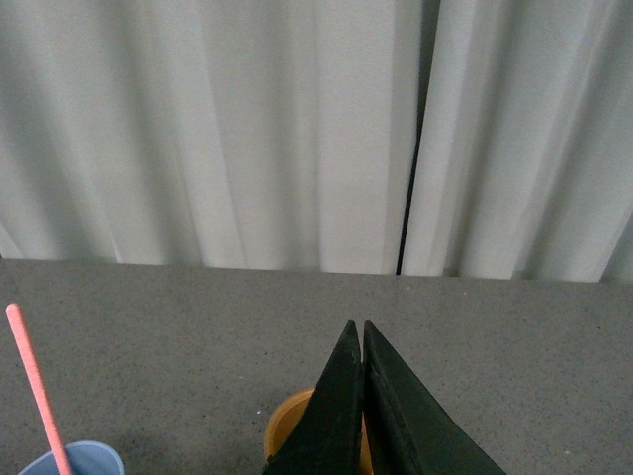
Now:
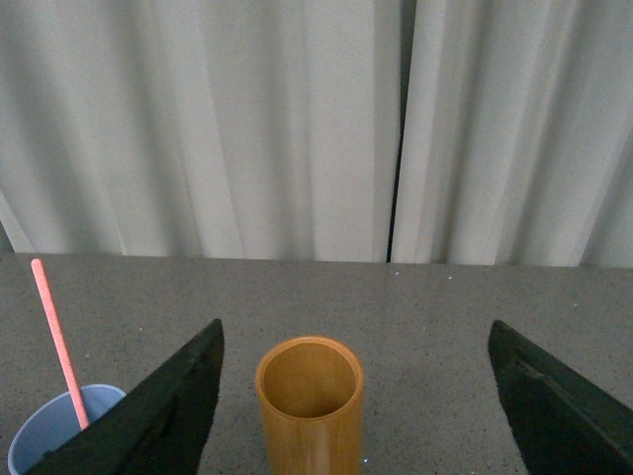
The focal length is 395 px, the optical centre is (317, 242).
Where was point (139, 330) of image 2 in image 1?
[135, 351]
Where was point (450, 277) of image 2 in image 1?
[465, 293]
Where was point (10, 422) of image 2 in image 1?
out of view
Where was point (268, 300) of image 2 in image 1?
[272, 318]
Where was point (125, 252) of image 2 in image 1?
[119, 260]
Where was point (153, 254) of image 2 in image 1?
[150, 263]
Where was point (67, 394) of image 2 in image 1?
[50, 454]
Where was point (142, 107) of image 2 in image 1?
[137, 107]
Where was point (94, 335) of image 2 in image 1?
[86, 357]
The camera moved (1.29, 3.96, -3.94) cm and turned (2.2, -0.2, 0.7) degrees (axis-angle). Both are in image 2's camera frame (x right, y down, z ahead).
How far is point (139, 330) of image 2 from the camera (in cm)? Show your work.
In image 1: (135, 351)
Lens distortion: small
Without the rotation = (135, 351) rotated by (-2.2, 0.2, -0.7) degrees = (136, 370)
Disparity in y = 370 − 330 = 40 px
Pixels from centre = 370 − 242 = 128 px
Depth = (focal length × move down − pixels from centre × move ahead) / disparity = (395 × 3.96 − 128 × (-3.94)) / 40 = (1564.2 − (-504.32)) / 40 = 2068.52 / 40 = 51.7 cm
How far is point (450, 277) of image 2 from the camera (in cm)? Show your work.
In image 1: (465, 293)
Lens distortion: small
Without the rotation = (465, 293) rotated by (-2.2, 0.2, -0.7) degrees = (468, 307)
Disparity in y = 307 − 277 = 30 px
Pixels from centre = 307 − 242 = 65 px
Depth = (focal length × move down − pixels from centre × move ahead) / disparity = (395 × 3.96 − 65 × (-3.94)) / 30 = (1564.2 − (-256.1)) / 30 = 1820.3 / 30 = 60.7 cm
